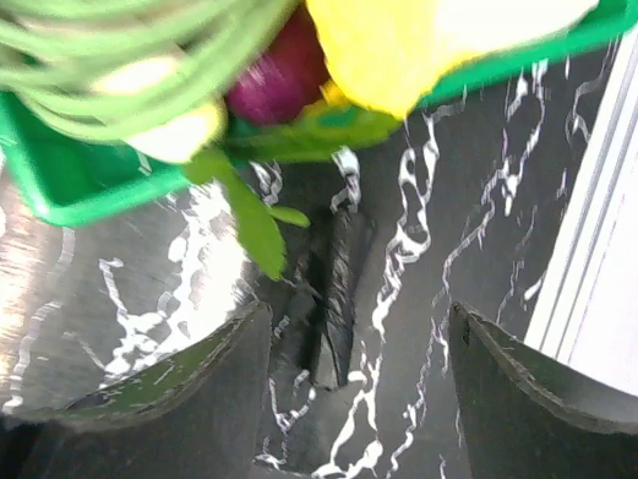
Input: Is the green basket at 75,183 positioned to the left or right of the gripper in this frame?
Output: Left.
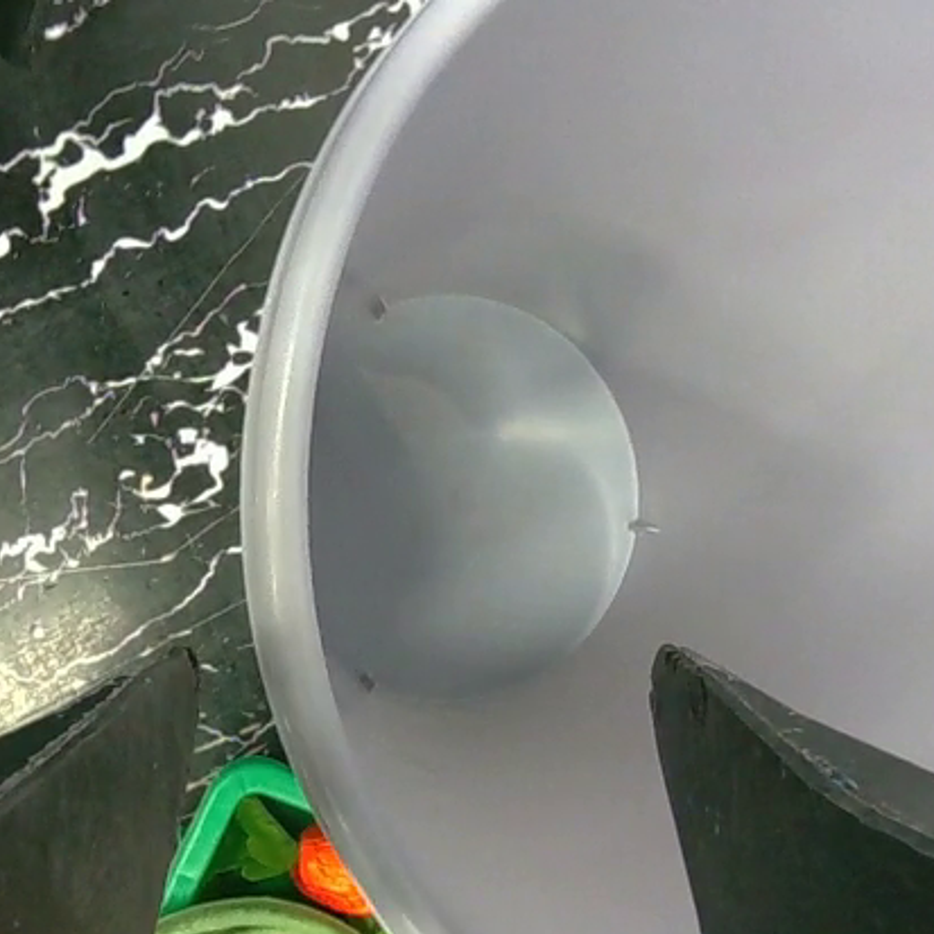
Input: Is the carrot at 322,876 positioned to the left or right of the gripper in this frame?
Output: Left.
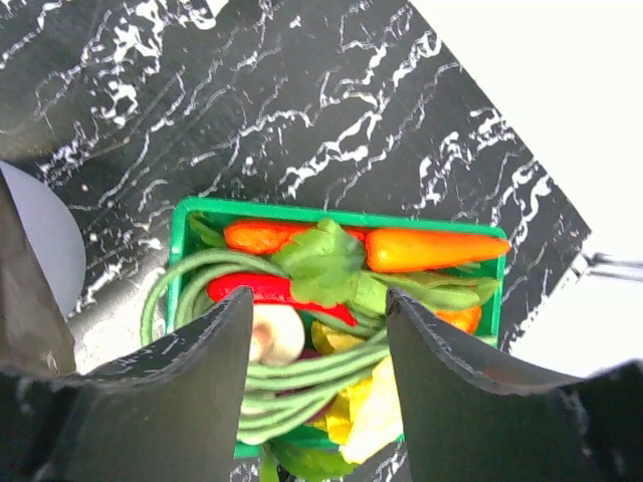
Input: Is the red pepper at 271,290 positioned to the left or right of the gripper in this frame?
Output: Left.
